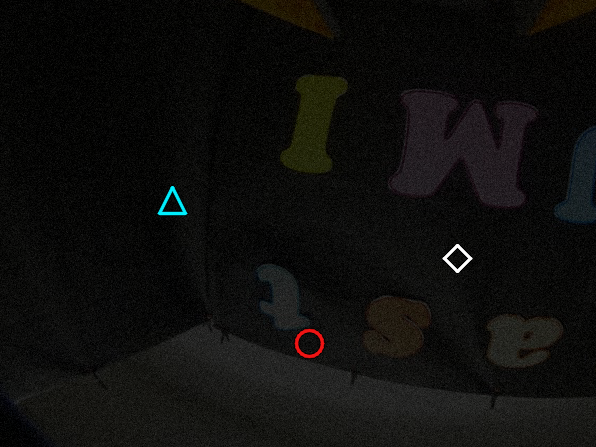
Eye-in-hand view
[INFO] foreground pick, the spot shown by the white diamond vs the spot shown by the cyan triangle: The spot shown by the white diamond
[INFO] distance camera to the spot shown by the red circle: 118.9 centimeters
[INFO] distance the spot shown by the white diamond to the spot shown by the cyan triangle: 93.4 centimeters
